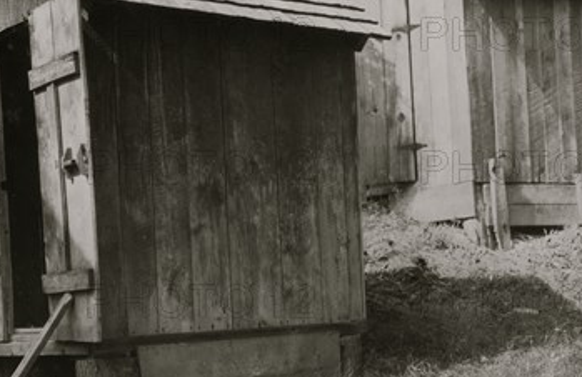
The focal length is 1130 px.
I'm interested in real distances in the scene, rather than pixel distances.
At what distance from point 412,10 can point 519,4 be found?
46.6 inches

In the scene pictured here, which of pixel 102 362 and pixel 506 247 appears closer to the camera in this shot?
pixel 102 362

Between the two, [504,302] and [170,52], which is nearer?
[170,52]

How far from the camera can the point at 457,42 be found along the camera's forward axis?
12.1 meters

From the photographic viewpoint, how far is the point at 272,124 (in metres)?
8.43

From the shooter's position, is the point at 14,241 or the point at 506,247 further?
the point at 506,247

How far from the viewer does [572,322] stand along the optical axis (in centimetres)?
979

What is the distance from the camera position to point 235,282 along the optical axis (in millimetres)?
8069

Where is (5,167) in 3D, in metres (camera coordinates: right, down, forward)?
(-2.25, -0.16, 8.89)

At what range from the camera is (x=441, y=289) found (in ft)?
34.1

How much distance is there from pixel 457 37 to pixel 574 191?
7.34ft

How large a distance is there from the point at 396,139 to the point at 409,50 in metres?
0.99

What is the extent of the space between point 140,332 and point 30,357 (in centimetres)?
75

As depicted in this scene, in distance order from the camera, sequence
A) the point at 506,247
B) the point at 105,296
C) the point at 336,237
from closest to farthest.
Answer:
1. the point at 105,296
2. the point at 336,237
3. the point at 506,247

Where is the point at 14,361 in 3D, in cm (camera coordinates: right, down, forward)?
(-215, 134, 873)

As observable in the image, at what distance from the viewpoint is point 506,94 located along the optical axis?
12356 mm

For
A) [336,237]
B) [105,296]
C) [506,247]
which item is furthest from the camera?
[506,247]

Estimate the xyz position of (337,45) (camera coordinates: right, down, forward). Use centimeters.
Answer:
(37, -112, 894)

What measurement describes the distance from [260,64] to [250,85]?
20 cm

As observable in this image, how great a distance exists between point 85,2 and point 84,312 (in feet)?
6.70

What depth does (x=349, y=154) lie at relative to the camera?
352 inches

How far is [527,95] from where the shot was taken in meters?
12.6

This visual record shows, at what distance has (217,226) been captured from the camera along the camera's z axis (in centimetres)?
802
